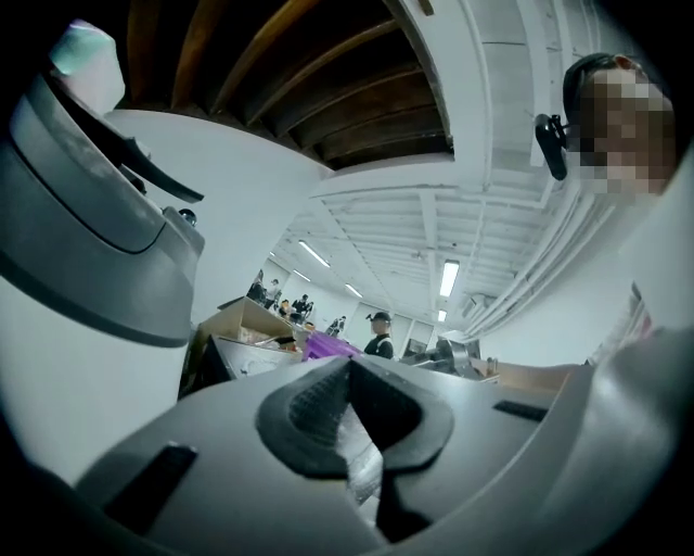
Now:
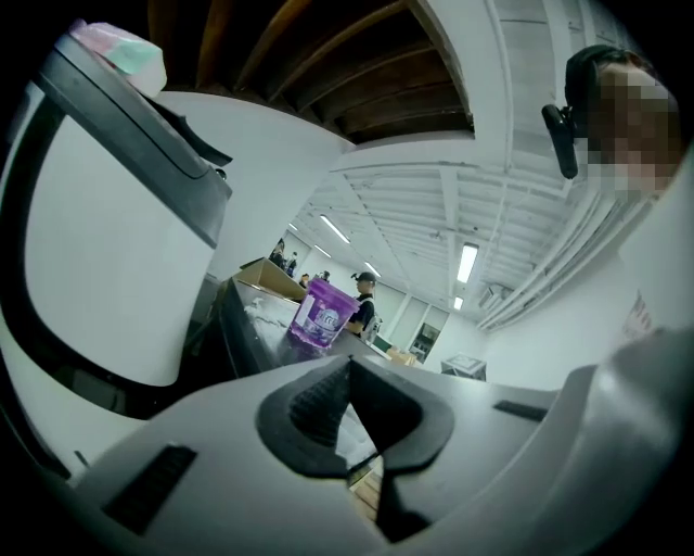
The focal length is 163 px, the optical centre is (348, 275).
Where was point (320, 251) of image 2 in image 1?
[299, 275]
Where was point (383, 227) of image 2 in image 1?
[362, 249]
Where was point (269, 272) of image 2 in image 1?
[251, 313]
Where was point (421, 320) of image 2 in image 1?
[406, 336]
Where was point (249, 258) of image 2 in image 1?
[228, 298]
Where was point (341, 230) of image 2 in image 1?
[320, 255]
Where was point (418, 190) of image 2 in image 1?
[396, 212]
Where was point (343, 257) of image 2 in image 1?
[322, 280]
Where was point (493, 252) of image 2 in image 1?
[474, 265]
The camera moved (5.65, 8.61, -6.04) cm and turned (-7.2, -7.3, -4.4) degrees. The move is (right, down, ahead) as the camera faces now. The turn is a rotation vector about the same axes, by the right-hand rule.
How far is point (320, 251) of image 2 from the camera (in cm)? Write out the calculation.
Match in image 1: (299, 275)
Lens distortion: small
With the camera's turn undone = (299, 275) rotated by (7.2, 7.3, 4.4) degrees = (322, 252)
Parallax in x = 322 - 320 = 2 px, too small to triangulate
Depth ≈ 532.2 cm
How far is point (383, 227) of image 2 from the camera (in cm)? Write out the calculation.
Match in image 1: (362, 249)
Lens distortion: small
With the camera's turn undone = (362, 249) rotated by (7.2, 7.3, 4.4) degrees = (387, 229)
Parallax in x = 387 - 383 = 4 px, too small to triangulate
Depth ≈ 328.0 cm
